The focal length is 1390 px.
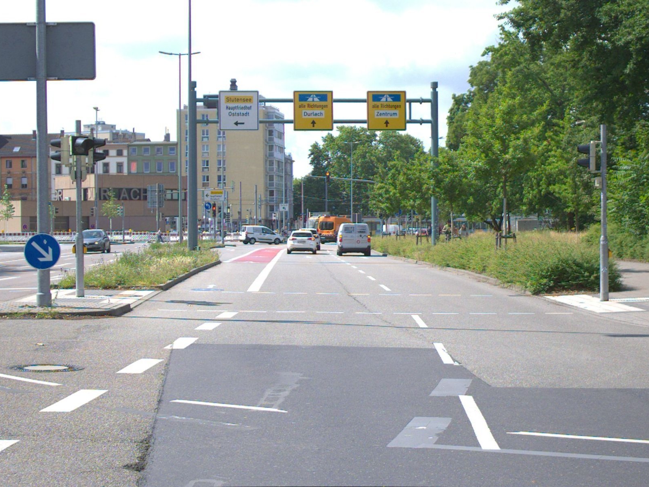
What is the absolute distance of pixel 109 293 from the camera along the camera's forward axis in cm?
2744

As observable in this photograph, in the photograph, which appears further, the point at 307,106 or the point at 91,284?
the point at 307,106

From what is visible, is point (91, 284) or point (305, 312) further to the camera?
point (91, 284)

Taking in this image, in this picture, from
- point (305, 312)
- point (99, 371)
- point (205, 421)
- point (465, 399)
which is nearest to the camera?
point (205, 421)

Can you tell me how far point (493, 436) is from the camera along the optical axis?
9819 mm

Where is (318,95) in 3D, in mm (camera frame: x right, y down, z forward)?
(-265, -6475, 61145)

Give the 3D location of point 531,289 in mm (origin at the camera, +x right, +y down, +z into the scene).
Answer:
(4742, 1047, 31780)

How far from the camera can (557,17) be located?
48588 millimetres

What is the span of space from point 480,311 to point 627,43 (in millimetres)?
27337

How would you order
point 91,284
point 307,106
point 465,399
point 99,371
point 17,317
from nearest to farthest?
point 465,399 < point 99,371 < point 17,317 < point 91,284 < point 307,106

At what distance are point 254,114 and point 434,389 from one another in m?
48.9

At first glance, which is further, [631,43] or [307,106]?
[307,106]

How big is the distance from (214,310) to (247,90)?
37900 millimetres

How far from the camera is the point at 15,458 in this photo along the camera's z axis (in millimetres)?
8774

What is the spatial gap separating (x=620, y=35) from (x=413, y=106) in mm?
12555

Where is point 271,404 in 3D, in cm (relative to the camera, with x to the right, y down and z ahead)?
(-43, 130, 1128)

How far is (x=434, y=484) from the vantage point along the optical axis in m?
8.02

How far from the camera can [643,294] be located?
2819 cm

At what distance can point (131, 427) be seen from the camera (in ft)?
33.0

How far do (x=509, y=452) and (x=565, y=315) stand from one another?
1447 centimetres

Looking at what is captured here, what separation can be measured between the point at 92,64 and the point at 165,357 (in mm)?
9095

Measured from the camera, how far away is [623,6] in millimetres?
46596

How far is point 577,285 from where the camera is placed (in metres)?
30.8
